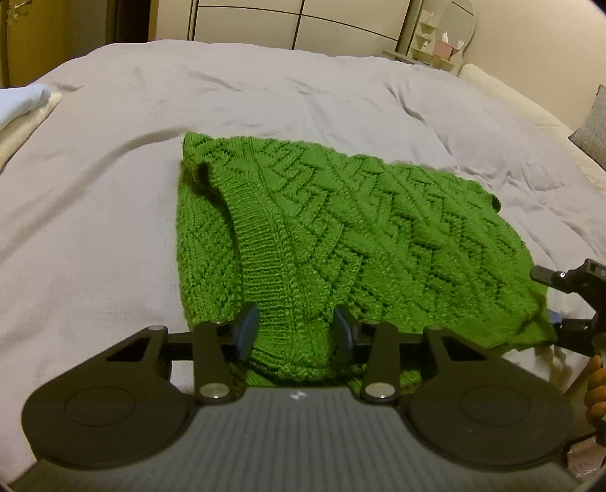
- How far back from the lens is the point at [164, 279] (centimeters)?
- 16.9 centimeters
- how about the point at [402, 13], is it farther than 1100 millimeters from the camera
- yes
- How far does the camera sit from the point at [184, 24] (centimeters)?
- 142.3 centimeters
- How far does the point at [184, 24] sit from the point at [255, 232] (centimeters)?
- 213.4 centimeters
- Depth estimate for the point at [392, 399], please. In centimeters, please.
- 5.6 centimeters
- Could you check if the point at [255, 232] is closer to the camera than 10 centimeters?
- no
